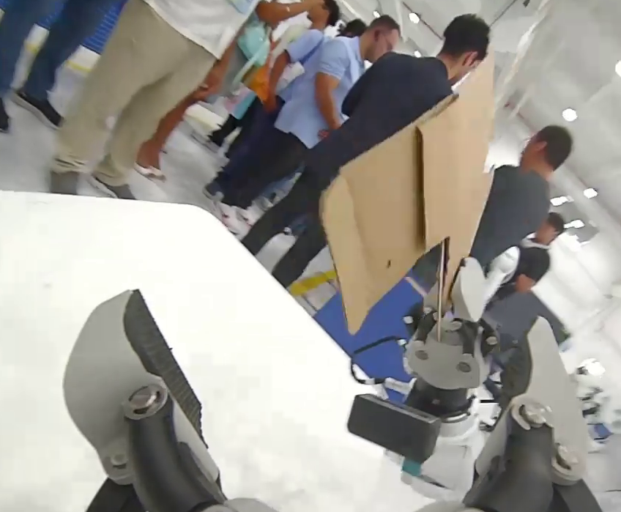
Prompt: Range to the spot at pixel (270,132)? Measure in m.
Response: 2.47 m

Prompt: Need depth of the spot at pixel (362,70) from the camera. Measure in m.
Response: 2.29 m

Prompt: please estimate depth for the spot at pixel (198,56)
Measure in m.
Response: 1.54 m

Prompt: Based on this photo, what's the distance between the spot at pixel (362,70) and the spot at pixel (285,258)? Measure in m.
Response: 1.33 m

